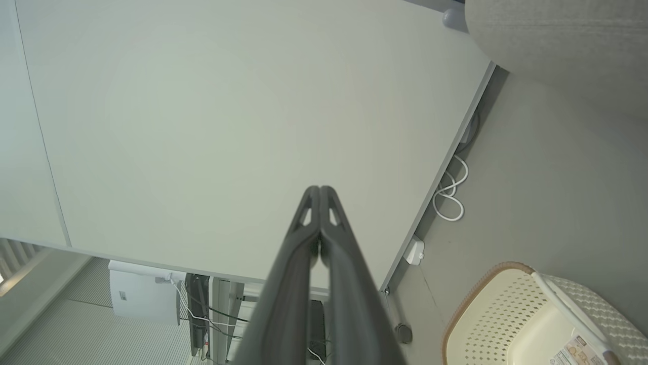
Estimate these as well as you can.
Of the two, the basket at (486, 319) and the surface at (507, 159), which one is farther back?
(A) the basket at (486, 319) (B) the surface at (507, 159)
(B) the surface at (507, 159)
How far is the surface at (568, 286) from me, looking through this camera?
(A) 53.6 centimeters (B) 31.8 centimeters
(B) 31.8 centimeters
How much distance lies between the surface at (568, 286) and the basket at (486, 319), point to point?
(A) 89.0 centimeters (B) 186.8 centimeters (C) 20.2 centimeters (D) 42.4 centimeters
(C) 20.2 centimeters
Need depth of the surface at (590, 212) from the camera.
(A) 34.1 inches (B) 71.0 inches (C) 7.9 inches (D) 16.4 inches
(D) 16.4 inches
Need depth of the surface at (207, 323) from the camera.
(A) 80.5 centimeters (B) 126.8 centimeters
(B) 126.8 centimeters
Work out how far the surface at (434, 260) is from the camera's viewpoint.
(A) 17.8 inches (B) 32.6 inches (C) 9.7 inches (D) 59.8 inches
(B) 32.6 inches
